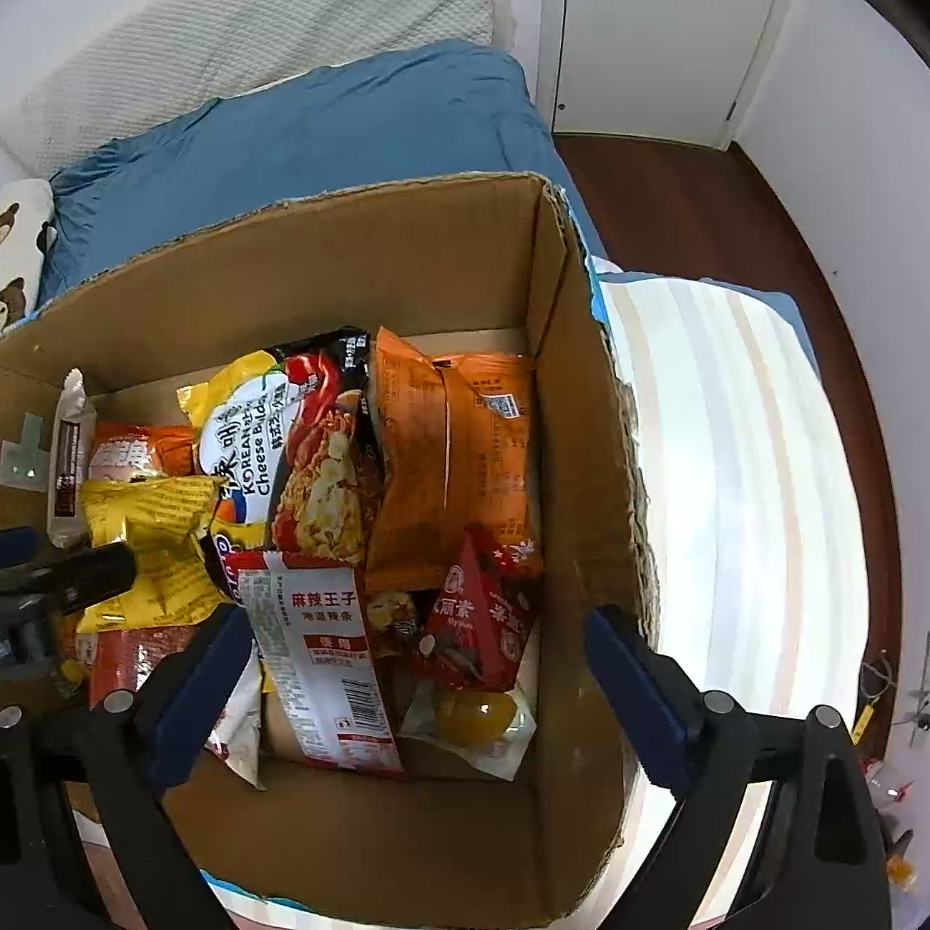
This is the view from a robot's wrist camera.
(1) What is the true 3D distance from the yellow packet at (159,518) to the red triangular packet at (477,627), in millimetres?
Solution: 150 mm
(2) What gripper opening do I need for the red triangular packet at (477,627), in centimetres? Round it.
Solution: 4 cm
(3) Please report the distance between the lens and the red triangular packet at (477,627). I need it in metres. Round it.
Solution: 0.16 m
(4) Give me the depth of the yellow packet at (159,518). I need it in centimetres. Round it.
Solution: 18 cm
